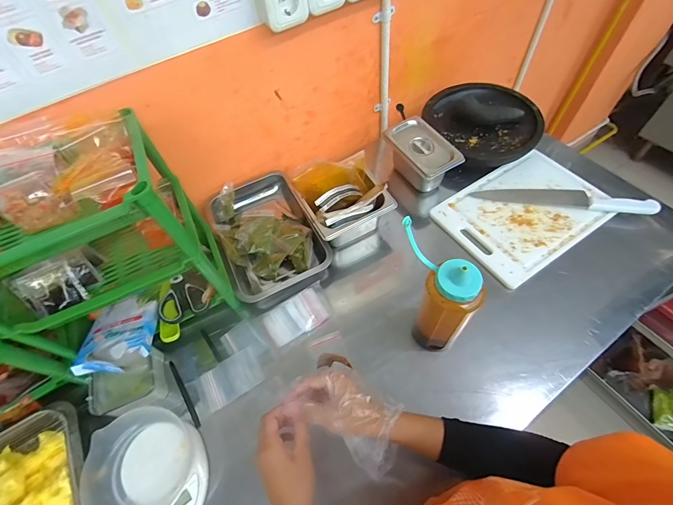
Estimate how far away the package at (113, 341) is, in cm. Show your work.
Edges: (73, 373), (156, 300)
Actual size parallel to the image plane ≈ 20.1 cm
Size in the image = √((156 − 73)² + (373 − 300)²) = 111 px
Focal length ≈ 340 px
Depth = focal length × actual size ÷ size in the image = 340 × 20.1 ÷ 111 = 61.6 cm
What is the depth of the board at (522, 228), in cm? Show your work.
Edges: (430, 211), (614, 215)
Actual size parallel to the image plane ≈ 41.5 cm
Size in the image = √((614 − 430)² + (215 − 211)²) = 184 px
Depth = focal length × actual size ÷ size in the image = 340 × 41.5 ÷ 184 = 76.7 cm
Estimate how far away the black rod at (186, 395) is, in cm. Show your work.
Edges: (171, 361), (199, 428)
Actual size parallel to the image plane ≈ 13.4 cm
Size in the image = √((199 − 171)² + (428 − 361)²) = 73 px
Depth = focal length × actual size ÷ size in the image = 340 × 13.4 ÷ 73 = 62.4 cm
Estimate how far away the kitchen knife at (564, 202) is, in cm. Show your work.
Edges: (471, 192), (660, 209)
Actual size parallel to the image plane ≈ 42.1 cm
Size in the image = √((660 − 471)² + (209 − 192)²) = 190 px
Depth = focal length × actual size ÷ size in the image = 340 × 42.1 ÷ 190 = 75.3 cm
